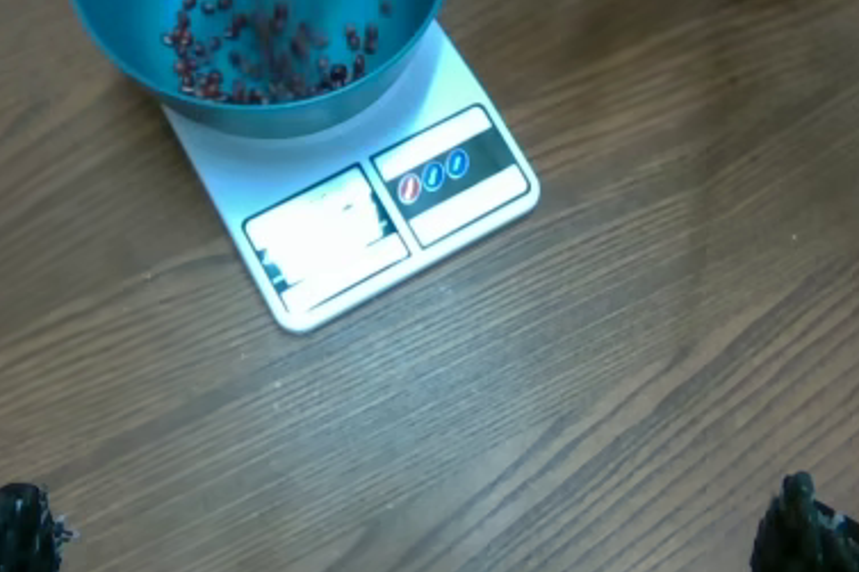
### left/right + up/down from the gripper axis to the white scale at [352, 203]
left by 3.3 centimeters, then down by 6.5 centimeters

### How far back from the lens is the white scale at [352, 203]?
37.4 centimeters

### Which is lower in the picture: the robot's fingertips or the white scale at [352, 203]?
the robot's fingertips

